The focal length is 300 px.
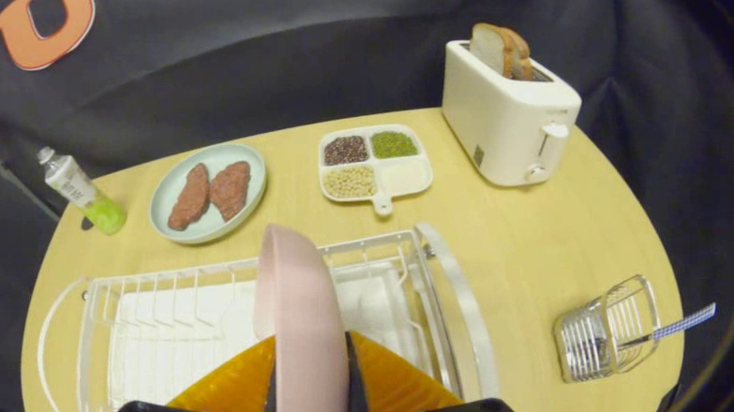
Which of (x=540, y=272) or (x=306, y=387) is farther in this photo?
(x=540, y=272)

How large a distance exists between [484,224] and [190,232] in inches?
16.35

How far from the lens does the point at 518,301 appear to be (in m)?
0.303

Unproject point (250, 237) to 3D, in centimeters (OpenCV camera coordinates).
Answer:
(-16.0, 5.0, 39.5)

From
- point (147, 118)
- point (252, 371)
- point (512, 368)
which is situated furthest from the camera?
point (147, 118)

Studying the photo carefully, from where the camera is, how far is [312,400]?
7.8 cm

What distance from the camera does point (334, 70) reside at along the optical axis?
51.9cm

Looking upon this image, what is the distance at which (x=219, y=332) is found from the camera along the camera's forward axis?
11.35 inches

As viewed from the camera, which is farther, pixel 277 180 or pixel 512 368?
pixel 277 180

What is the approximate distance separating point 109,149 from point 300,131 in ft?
1.509

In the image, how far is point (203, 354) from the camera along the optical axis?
0.274 meters

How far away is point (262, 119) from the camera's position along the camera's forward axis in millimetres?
566

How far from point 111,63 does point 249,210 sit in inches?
17.63

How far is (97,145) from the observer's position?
471mm

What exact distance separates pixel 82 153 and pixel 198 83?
374mm

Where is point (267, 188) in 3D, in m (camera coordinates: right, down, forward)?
(-0.154, -0.032, 0.454)

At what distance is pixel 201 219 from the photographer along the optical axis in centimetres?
41.5
